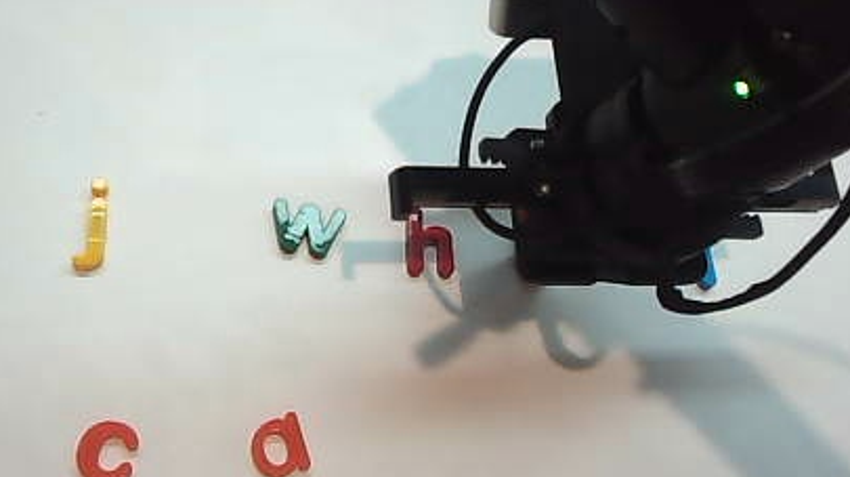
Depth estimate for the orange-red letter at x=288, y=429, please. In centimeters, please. 38.2 centimeters from the camera.
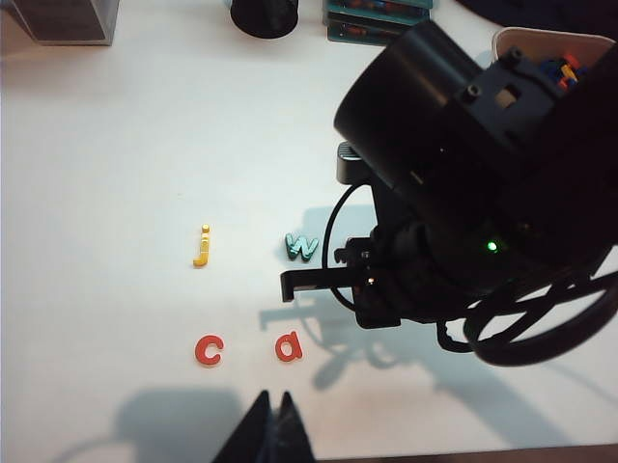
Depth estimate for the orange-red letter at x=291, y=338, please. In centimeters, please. 38.3 centimeters from the camera.
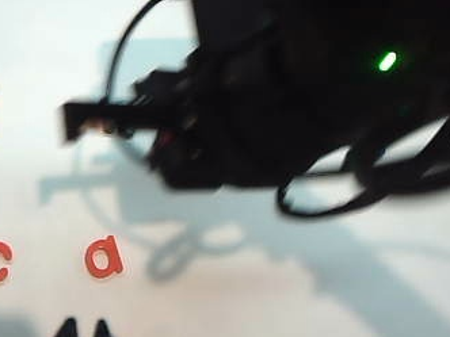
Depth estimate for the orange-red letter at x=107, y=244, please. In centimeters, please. 38.2 centimeters from the camera.
